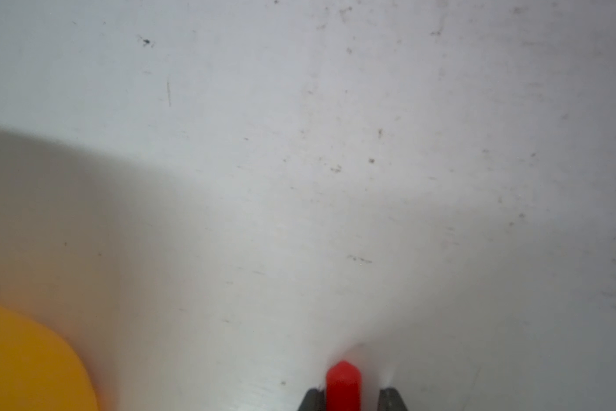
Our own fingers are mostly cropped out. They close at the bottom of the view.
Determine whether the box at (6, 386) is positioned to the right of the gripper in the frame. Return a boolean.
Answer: False
